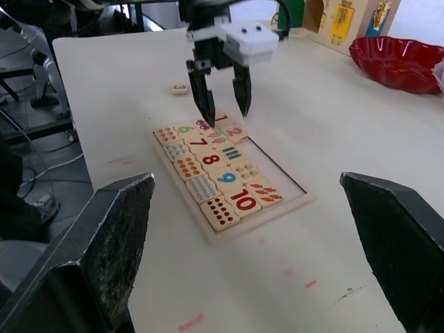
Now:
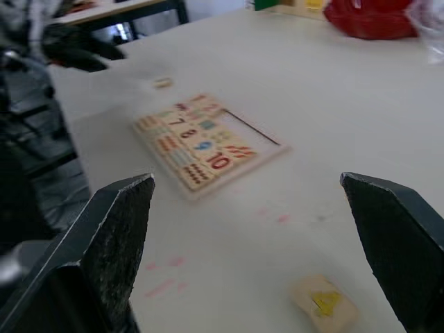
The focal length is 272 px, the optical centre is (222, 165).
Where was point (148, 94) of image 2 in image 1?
[165, 101]
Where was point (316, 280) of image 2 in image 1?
out of view
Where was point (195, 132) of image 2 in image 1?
[219, 159]
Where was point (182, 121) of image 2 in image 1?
[203, 142]
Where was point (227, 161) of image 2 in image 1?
[252, 203]
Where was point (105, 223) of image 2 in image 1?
on the gripper
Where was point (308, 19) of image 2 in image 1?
[330, 49]
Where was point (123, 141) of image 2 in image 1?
[137, 152]
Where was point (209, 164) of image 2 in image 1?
[234, 202]
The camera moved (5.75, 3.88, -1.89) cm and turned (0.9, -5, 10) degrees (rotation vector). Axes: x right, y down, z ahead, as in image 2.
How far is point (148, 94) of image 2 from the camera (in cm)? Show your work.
Match in image 1: (165, 101)
Lens distortion: small
With the camera's turn undone = (165, 101) rotated by (-0.9, 5, -10) degrees = (180, 115)
Disparity in x = 180 − 148 = 32 px
Pixels from centre = 180 − 222 = -42 px
Depth = (focal length × move right − pixels from centre × move ahead) ÷ disparity = (272 × 5.75 − (-42) × (-1.89)) ÷ 32 = (1564 − 79.38) ÷ 32 = 1484.62 ÷ 32 = 46.4 cm
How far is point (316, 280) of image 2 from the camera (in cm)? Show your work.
Match in image 1: out of view, so can't triangulate
Depth by eye ≈ 18.7 cm
